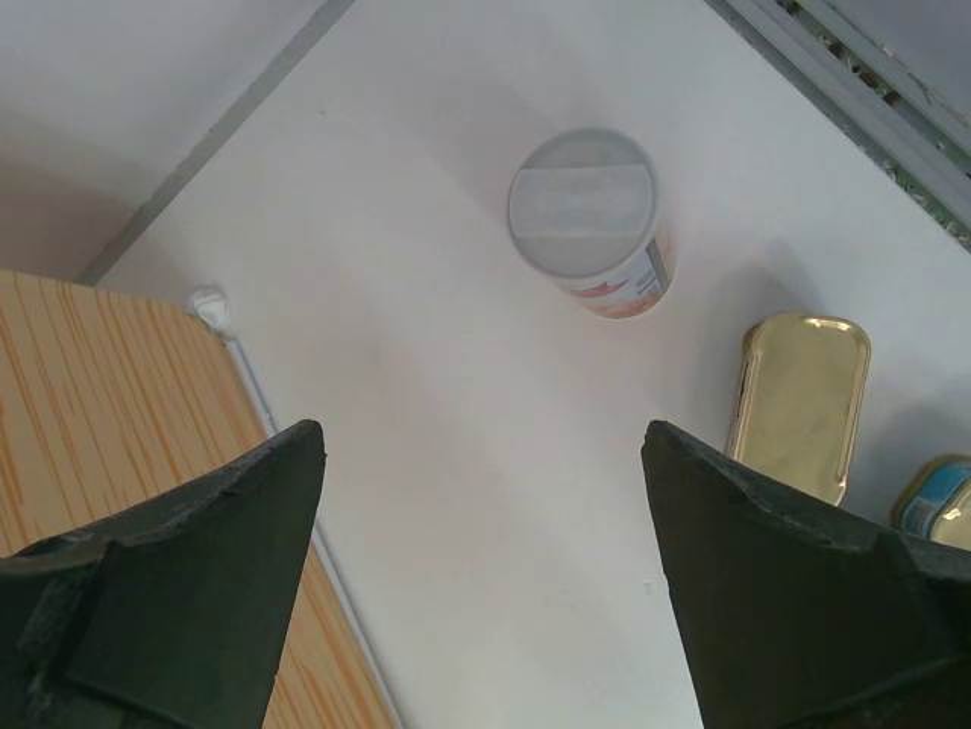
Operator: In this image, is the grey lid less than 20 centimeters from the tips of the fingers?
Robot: Yep
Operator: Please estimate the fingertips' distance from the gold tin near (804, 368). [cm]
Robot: About 19.6 centimeters
